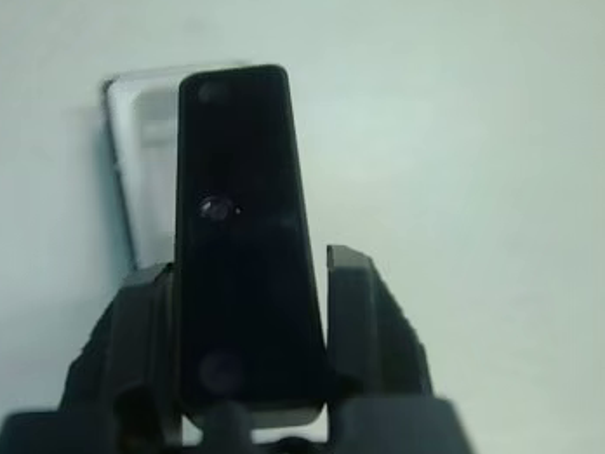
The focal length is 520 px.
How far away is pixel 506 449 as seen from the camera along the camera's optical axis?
17.5 centimetres

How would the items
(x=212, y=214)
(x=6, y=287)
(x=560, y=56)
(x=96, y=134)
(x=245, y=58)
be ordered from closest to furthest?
1. (x=212, y=214)
2. (x=6, y=287)
3. (x=96, y=134)
4. (x=245, y=58)
5. (x=560, y=56)

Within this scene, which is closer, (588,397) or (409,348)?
(409,348)

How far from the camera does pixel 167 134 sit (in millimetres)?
169

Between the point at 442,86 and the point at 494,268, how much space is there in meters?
0.078

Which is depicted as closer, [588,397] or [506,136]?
[588,397]

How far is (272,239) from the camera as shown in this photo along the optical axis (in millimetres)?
105

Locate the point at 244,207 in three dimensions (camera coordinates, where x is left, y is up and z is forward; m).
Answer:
(0.012, 0.004, 0.110)

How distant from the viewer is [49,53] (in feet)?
0.631

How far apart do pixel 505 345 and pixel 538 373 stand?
0.048 feet

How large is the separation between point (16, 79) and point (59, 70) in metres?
0.016

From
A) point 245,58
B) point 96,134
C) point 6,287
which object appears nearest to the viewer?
point 6,287

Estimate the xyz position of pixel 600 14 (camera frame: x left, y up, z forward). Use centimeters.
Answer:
(-13.2, 9.3, 25.8)

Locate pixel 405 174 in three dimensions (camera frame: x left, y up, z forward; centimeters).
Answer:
(-3.9, 1.9, 20.6)

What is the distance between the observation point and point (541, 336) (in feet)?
0.634

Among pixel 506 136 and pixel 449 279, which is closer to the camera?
pixel 449 279

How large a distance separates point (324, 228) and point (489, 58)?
10.8 cm

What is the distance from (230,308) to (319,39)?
0.156 m

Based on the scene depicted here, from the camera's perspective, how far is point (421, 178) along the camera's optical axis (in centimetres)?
20.7

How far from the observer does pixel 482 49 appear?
0.236 metres

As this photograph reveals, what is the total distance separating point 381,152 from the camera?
20.7 cm

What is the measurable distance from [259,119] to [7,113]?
0.111 metres

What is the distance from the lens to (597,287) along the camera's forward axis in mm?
205
